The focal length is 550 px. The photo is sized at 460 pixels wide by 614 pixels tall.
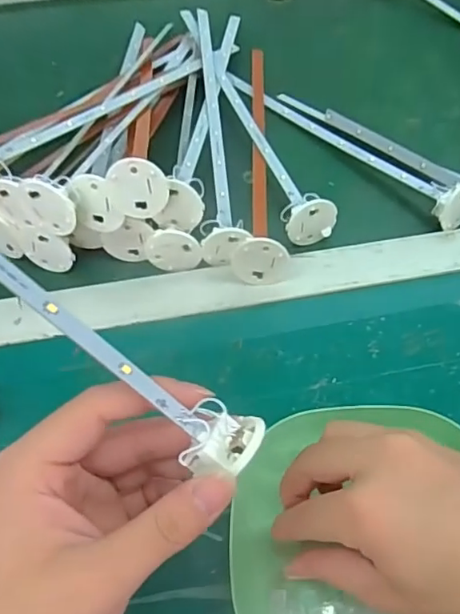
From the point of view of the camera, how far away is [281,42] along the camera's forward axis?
1.927ft

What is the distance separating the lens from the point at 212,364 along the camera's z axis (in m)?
0.359

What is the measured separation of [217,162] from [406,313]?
19.3 centimetres

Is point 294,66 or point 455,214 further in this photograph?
point 294,66

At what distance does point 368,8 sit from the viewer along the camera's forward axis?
24.32 inches

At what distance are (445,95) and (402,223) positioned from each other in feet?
0.570

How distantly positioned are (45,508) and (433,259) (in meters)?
0.306

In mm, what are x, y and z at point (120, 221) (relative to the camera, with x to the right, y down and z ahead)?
(-72, -55, 400)

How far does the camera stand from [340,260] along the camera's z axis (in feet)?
1.319

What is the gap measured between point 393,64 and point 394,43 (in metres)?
0.036

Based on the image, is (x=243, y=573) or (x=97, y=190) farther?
(x=97, y=190)

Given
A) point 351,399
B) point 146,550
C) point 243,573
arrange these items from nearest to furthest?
point 146,550 < point 243,573 < point 351,399

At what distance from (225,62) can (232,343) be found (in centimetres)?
30.1

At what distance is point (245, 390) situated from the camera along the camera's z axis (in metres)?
0.344

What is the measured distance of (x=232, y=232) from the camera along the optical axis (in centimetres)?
39.5

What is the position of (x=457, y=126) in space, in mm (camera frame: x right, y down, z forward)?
(204, -158, 500)

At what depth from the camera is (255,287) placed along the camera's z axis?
394 mm

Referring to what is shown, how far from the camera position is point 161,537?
0.623 feet

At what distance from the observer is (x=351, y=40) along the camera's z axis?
22.98 inches

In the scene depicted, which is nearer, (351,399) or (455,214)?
(351,399)

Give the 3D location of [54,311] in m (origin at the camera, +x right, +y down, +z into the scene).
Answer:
(-0.061, 0.003, 0.206)

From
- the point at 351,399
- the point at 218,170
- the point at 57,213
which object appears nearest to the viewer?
the point at 351,399

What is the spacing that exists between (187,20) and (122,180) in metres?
0.279
